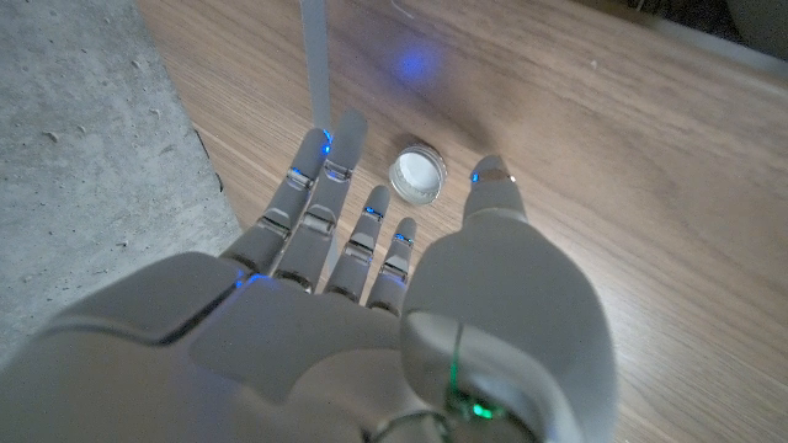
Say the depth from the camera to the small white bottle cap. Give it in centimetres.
Roughly 18.8 cm

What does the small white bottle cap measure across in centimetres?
Roughly 3.5 cm

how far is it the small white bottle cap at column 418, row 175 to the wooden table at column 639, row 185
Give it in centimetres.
Roughly 11.5 cm

